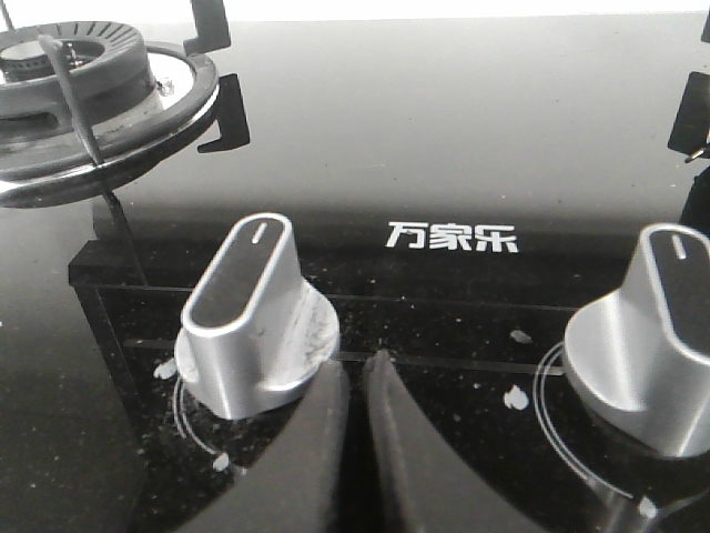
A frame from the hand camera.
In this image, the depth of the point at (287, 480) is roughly 3in.
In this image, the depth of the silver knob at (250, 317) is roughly 5in.
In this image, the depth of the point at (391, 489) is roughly 3in.
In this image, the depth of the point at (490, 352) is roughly 6in.
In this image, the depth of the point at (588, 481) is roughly 5in.
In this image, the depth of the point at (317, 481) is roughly 3in.
